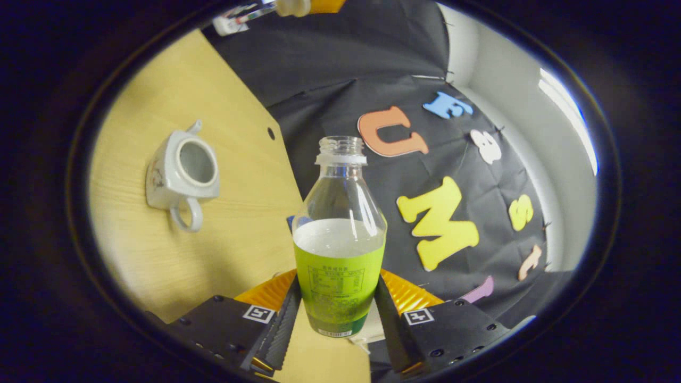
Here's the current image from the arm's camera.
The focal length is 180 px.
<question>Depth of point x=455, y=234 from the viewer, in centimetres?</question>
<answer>~57.4 centimetres.</answer>
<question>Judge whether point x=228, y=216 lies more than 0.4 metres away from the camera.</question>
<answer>No.</answer>
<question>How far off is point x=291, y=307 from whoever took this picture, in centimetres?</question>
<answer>~8.2 centimetres.</answer>
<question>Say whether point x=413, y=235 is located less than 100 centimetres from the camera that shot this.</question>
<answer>Yes.</answer>
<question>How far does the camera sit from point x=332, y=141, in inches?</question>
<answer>~3.8 inches.</answer>
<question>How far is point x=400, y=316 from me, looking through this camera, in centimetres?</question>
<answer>~6.4 centimetres.</answer>
